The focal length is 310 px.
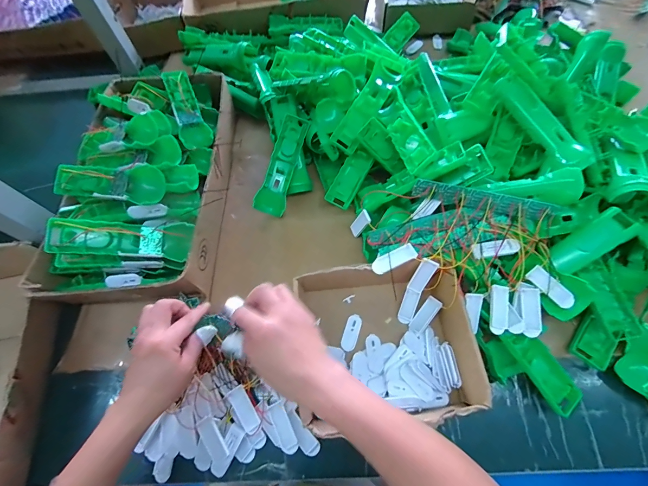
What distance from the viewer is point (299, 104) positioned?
21.96 inches

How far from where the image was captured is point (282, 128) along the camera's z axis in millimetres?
501

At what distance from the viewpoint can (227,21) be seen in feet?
2.277

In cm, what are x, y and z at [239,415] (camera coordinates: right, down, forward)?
(-10.2, 20.9, 37.1)

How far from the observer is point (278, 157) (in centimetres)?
49.7

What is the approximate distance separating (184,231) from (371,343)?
0.980 feet

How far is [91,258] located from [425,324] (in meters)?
0.447

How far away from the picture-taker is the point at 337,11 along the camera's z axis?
72.9 cm

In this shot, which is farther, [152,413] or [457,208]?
[457,208]

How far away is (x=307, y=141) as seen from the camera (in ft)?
1.668

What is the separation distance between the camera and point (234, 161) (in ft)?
1.905

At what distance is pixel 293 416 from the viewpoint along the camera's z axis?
37.7cm

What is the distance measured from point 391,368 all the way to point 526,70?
0.440m

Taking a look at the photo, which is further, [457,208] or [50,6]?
[50,6]

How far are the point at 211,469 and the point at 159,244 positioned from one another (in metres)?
0.283

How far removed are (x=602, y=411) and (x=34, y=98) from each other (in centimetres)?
123.8

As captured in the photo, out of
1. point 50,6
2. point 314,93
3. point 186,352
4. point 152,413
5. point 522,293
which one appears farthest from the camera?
point 50,6

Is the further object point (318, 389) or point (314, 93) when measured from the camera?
point (314, 93)

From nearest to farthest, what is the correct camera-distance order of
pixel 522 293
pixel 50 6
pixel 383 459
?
1. pixel 383 459
2. pixel 522 293
3. pixel 50 6

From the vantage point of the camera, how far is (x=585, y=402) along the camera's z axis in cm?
38.5

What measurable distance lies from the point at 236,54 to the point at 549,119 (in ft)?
1.850

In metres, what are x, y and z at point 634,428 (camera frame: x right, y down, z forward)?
(0.374, 0.223, 0.369)

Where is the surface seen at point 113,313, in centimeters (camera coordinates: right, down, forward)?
(-31.1, 10.3, 45.1)
